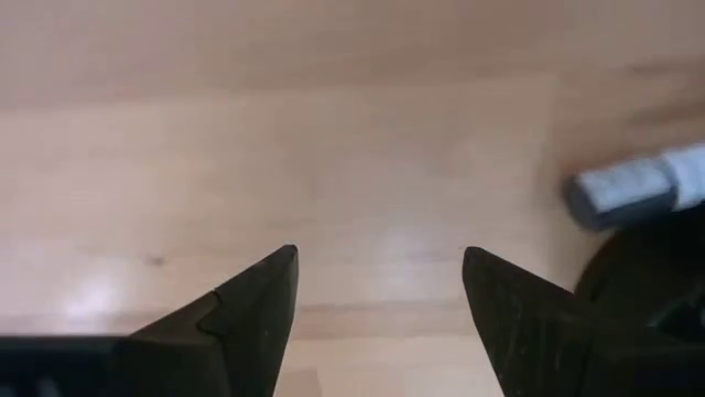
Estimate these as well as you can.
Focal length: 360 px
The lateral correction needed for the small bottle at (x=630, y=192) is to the right.
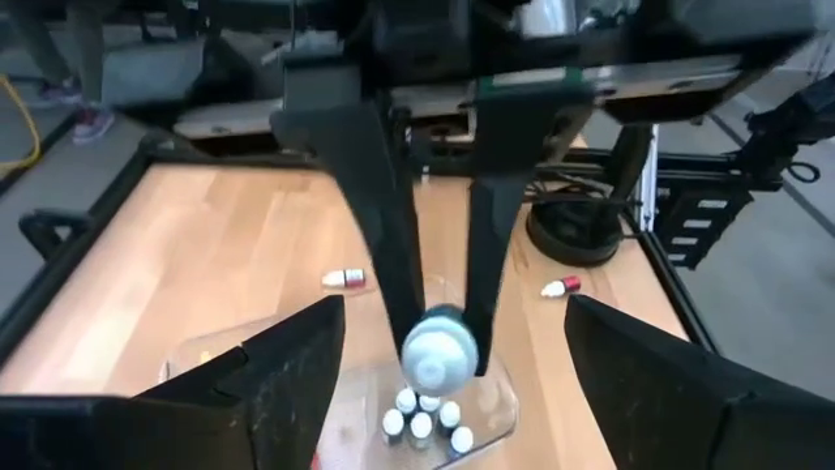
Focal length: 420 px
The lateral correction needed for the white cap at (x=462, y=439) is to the right.
